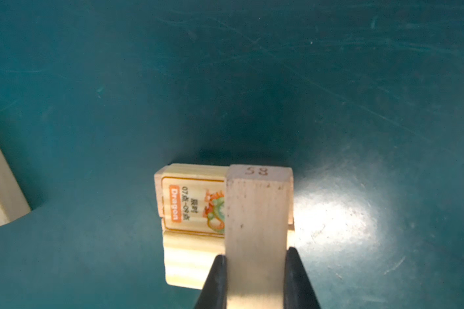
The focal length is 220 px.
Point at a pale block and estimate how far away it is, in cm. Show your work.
Pixel: (260, 188)
Opposite edges: (226, 255), (285, 259)
Span in pixels = sqrt((285 - 226)^2 + (259 - 255)^2) = 59 px
Actual span: about 2.3 cm
Depth = focal length * actual span / span in pixels = 220 * 2.3 / 59 = 8.6 cm
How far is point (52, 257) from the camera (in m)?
0.164
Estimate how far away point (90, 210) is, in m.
0.150
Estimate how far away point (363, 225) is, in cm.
12.3
